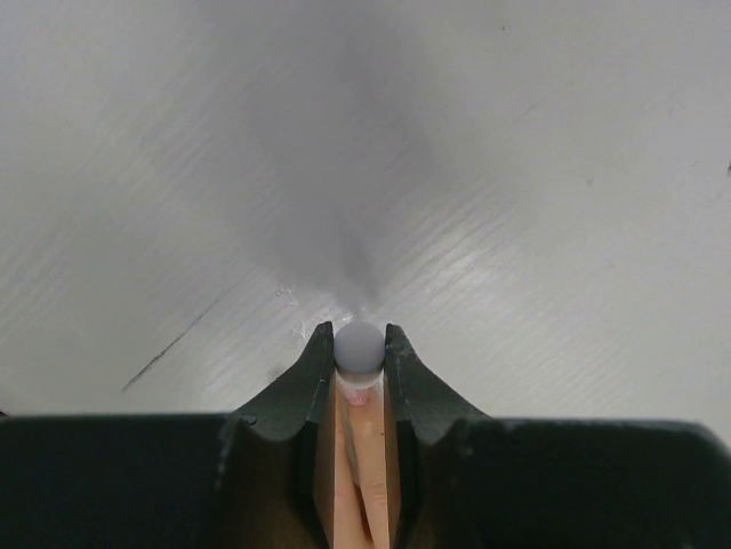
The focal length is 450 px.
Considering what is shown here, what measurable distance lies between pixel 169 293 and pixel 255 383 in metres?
0.048

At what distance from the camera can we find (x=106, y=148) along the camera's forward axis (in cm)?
14.2

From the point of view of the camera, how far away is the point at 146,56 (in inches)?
5.23

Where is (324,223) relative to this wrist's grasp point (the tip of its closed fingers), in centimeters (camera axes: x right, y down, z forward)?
(-1.3, -3.7, 0.5)

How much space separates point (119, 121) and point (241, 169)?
40mm

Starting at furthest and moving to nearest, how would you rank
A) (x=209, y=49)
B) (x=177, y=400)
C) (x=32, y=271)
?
(x=177, y=400) > (x=32, y=271) > (x=209, y=49)

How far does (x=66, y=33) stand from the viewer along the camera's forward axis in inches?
5.11

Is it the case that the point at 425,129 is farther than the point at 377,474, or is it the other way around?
the point at 377,474

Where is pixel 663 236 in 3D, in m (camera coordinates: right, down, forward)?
(0.107, -0.016, 0.160)

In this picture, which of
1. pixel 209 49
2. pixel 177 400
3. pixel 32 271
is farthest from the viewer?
pixel 177 400

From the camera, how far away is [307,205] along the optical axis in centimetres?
15.1

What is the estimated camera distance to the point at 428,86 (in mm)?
138

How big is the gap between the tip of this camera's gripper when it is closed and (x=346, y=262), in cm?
2.7

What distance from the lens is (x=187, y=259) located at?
0.517 ft

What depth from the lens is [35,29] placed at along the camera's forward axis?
0.129 m

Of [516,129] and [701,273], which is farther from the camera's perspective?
[701,273]

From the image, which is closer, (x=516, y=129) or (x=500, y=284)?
(x=516, y=129)

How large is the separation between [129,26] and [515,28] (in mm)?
114

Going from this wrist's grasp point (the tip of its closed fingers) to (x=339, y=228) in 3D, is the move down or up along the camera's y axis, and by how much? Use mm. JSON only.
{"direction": "up", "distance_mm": 36}

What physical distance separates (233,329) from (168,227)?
44 mm

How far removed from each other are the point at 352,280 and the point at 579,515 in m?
0.135

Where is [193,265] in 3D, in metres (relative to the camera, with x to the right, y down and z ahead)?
(-0.061, -0.006, 0.159)

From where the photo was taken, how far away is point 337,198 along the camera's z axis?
0.151 meters

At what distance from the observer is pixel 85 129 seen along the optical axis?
0.140m

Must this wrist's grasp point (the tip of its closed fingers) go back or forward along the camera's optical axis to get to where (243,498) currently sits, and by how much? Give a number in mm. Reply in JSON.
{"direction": "back", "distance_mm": 107}

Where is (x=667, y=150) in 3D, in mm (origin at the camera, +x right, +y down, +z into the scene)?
(101, -44, 148)
